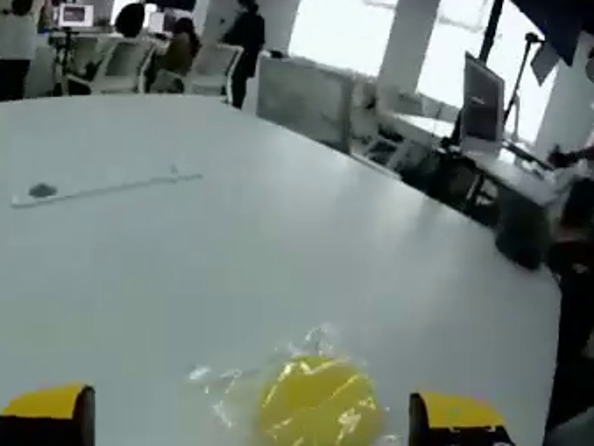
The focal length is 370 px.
> Check if the spot at column 76, row 50 is closer to camera than the wrapped block near column 318, row 413. Answer yes or no.
no
> What's the length of the vector from the wrapped block near column 318, row 413 to the spot at column 355, row 196? I need it in mm. Leave out the unit.
494
> Along the optical axis, what's the offset from the spot at column 348, row 351 to the spot at column 355, row 196? I need it in mm. Leave out the unit.
348
> Please report the distance between the lens and the spot at column 302, row 11. I need it in mm. Leave out the unit.
4540
> I'm checking: the spot at column 392, row 80 further than 10000 millimeters from the camera? Answer yes or no.
no
